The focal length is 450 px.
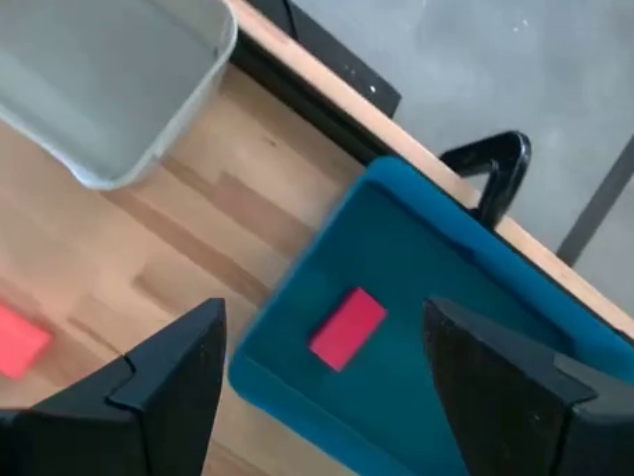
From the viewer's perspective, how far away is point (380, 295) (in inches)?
14.77

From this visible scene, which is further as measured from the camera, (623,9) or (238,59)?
(623,9)

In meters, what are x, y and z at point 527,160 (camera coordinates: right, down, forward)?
(0.160, -0.059, 0.352)

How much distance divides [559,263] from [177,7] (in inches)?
14.69

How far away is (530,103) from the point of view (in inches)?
54.02

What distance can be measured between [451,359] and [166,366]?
56 mm

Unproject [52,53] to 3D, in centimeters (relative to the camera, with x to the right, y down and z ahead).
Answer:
(-19.6, -13.6, 31.8)

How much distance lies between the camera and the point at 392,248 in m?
0.375

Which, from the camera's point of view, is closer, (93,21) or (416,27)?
(93,21)

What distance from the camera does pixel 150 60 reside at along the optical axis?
13.10 inches

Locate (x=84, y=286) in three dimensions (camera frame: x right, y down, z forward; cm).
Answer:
(-17.5, 3.6, 32.7)

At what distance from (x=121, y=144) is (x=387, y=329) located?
25.7 centimetres

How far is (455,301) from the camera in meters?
0.389

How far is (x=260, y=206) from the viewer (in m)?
0.356

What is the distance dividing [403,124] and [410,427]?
1037 mm

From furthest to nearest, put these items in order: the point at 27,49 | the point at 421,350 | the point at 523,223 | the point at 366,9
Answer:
the point at 523,223 > the point at 366,9 > the point at 421,350 > the point at 27,49

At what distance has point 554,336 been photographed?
0.404 meters

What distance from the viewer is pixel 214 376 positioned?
0.300 feet

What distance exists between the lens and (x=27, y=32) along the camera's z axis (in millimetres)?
314

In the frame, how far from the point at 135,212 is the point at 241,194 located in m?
0.082

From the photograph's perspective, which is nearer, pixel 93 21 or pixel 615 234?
pixel 93 21

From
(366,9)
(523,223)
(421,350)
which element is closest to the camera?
(421,350)

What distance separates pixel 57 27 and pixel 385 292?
1.065 feet
